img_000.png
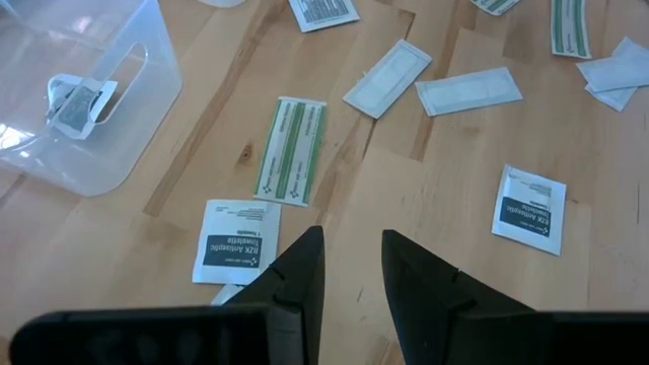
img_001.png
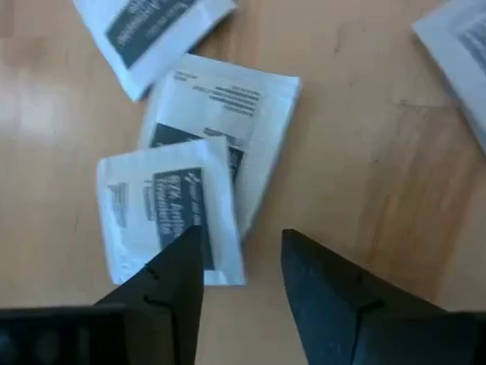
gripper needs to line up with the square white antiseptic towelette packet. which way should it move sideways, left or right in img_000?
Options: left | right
right
